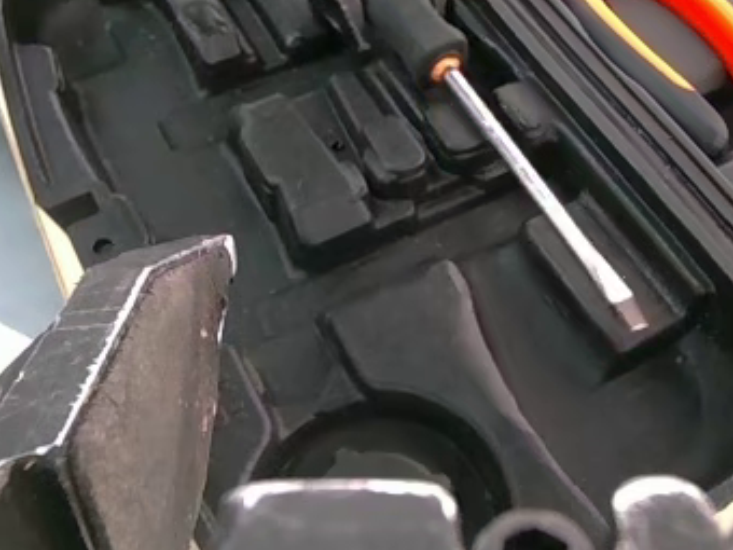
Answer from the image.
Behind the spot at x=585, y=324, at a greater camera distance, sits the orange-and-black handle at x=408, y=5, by 3.7 centimeters.
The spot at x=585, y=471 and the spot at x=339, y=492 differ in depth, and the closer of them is the spot at x=339, y=492.
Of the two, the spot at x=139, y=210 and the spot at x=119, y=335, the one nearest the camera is the spot at x=119, y=335.
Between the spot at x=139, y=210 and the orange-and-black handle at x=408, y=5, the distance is 9.7 centimeters.
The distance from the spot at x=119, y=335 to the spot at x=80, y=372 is 0.5 centimeters.
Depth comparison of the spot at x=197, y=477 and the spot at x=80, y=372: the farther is the spot at x=197, y=477.
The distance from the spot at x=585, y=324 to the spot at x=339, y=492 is 17.2 centimeters.
